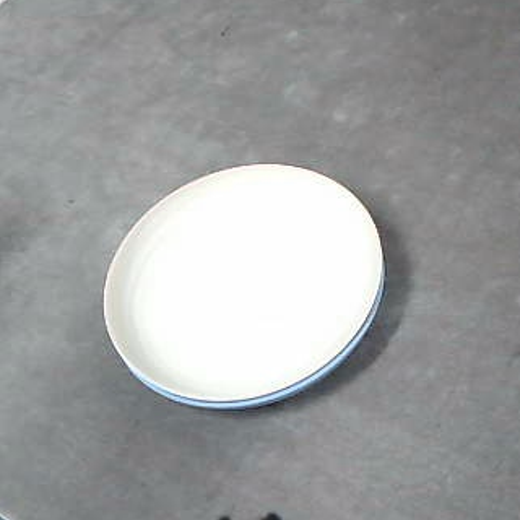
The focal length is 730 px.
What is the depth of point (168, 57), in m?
0.735
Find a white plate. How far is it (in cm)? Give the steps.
Location: (244, 285)
Edge pixels: (117, 350), (372, 222)
Span in pixels = √((372 − 117)² + (350 − 222)²) = 285 px
True span ≈ 19.9 cm
Distance from the camera = focal length × true span ÷ span in pixels = 730 × 19.9 ÷ 285 = 51.0 cm
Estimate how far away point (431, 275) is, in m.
0.510
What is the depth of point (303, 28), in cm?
70.3
